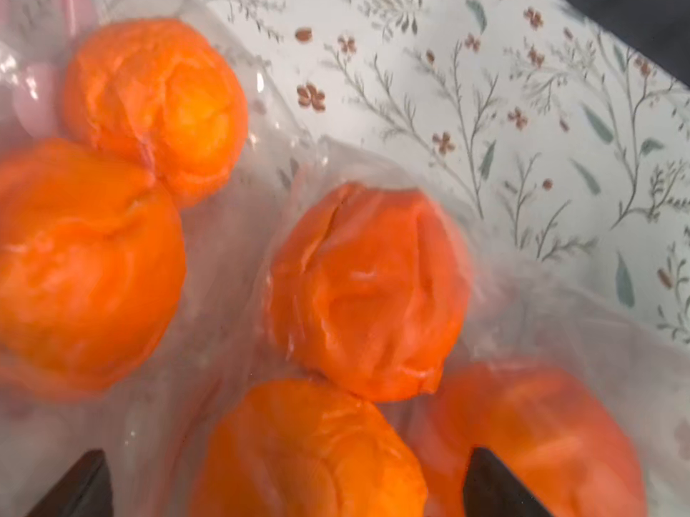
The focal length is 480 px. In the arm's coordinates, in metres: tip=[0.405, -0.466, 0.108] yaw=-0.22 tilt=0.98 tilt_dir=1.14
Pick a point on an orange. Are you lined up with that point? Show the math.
Orange: pixel (305, 507)
Going straight down, the gripper lands at: (240, 471)
Gap right in the picture ≈ 0.016 m
Gap up in the picture ≈ -0.008 m
Picture right, in the arm's axes = (cos(yaw), sin(yaw)) = (cos(-0.22), sin(-0.22)) = (0.976, -0.218)
Picture up, in the arm's axes = (-sin(yaw), cos(yaw)) = (0.218, 0.976)
Move = gap right × picture right + gap up × picture up = 0.016 × (0.976, -0.218) + (-0.008) × (0.218, 0.976) = (0.014, -0.011) m
Goal = tip + move = (0.405, -0.466) + (0.014, -0.011) = (0.419, -0.477) m
Distance to move = √(0.014² + (-0.011)²) = 0.018 m
Lined up (within 0.02 m)? 0.018 < 0.02, so yes
